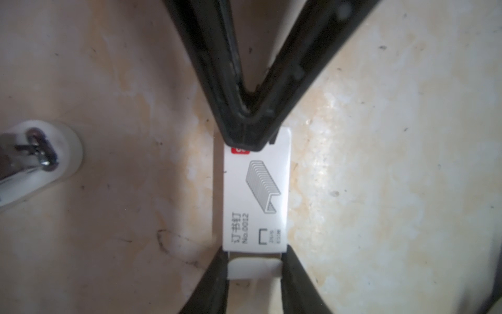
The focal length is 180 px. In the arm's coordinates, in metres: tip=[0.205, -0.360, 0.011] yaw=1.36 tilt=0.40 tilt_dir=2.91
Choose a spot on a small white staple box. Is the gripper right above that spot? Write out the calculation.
Small white staple box: pixel (255, 195)
Where the gripper would land: (253, 257)
Offset right in the image ≈ 0.001 m
Offset up in the image ≈ 0.035 m
Image right, in the arm's axes = (cos(yaw), sin(yaw)) = (cos(1.36), sin(1.36)) = (0.209, 0.978)
Image up, in the arm's axes = (-sin(yaw), cos(yaw)) = (-0.978, 0.209)
Move = offset right × image right + offset up × image up = 0.001 × (0.209, 0.978) + 0.035 × (-0.978, 0.209) = (-0.034, 0.008) m
Goal = tip + move = (0.205, -0.360) + (-0.034, 0.008) = (0.171, -0.352) m
Length of the move = √((-0.034)² + 0.008²) = 0.035 m
Lined up (within 0.02 m)? 0.035 ≥ 0.02, so no
